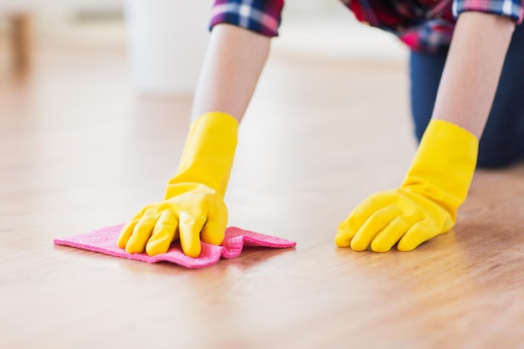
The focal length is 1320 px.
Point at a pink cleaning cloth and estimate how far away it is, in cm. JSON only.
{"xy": [175, 249], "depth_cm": 178.1}
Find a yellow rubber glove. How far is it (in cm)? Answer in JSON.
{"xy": [190, 194], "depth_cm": 183.4}
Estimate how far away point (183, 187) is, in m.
1.875
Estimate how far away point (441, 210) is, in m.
1.893
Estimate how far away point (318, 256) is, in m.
1.807
